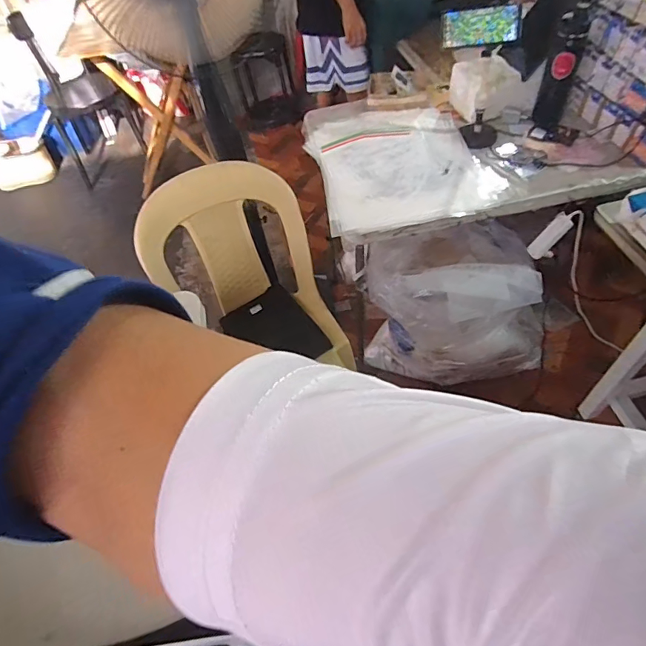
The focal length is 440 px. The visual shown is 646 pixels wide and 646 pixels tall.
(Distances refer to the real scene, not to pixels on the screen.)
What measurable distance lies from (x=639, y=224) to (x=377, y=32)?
1667mm

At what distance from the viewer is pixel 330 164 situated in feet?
3.971

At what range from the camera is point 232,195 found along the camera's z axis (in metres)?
1.211

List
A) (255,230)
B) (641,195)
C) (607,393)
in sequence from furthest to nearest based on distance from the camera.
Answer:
(255,230) > (607,393) > (641,195)

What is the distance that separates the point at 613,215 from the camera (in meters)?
0.809

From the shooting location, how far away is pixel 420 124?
131.3 centimetres

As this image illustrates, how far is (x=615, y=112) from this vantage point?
1.159 meters

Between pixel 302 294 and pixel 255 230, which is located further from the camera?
pixel 255 230

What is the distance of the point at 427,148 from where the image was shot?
1201 mm

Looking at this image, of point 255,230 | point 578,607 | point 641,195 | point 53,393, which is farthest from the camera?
point 255,230

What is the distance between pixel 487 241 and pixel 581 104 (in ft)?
1.513

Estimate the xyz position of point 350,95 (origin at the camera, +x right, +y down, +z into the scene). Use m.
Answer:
(0.123, -1.035, 1.994)

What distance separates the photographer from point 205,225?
1218 millimetres

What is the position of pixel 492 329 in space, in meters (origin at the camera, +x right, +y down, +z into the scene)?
(0.510, 0.018, 1.338)

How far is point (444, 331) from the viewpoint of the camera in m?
1.273

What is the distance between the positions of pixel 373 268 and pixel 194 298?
59.1 cm

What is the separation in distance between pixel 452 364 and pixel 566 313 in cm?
61.2

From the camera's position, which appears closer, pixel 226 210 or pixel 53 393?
pixel 53 393

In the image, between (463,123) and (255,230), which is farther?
(255,230)

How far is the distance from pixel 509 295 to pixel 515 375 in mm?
538

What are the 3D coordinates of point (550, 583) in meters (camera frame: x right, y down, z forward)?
(0.049, 0.056, 0.096)

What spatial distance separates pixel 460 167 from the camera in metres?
1.150

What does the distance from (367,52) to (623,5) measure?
1002 millimetres
